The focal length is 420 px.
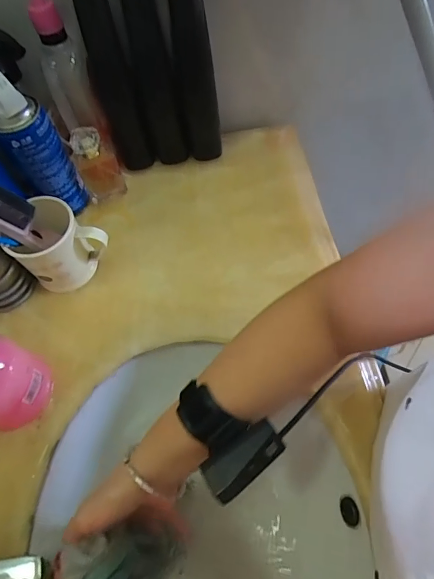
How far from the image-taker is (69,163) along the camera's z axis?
1.717ft

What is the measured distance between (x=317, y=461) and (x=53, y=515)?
0.311 metres

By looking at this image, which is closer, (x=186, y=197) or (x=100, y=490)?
(x=100, y=490)

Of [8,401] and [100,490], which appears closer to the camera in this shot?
[100,490]

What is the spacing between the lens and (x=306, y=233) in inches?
21.70

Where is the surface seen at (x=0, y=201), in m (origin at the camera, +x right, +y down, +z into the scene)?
(-0.221, -0.090, 0.431)

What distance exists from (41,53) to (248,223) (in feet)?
1.040

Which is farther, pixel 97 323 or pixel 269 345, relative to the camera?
pixel 97 323

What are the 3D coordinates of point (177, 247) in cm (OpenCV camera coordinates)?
(-5.1, -5.5, 54.2)

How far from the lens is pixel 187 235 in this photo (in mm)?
545

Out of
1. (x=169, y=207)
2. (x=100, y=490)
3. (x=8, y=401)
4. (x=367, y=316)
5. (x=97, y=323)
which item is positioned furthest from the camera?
(x=169, y=207)

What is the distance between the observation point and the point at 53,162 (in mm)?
500

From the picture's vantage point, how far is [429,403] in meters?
0.224

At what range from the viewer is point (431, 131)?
0.685 m

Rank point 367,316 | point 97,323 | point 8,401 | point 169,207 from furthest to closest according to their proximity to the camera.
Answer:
point 169,207
point 97,323
point 8,401
point 367,316

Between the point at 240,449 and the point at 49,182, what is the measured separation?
15.42 inches

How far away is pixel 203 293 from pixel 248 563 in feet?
1.009

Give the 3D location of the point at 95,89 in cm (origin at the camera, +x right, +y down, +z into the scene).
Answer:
(-15.3, -25.3, 52.5)

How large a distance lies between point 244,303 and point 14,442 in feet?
0.959

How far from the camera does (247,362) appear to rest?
376 mm

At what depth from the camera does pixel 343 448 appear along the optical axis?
1.446 feet

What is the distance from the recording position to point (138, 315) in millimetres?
505

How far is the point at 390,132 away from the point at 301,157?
0.179m
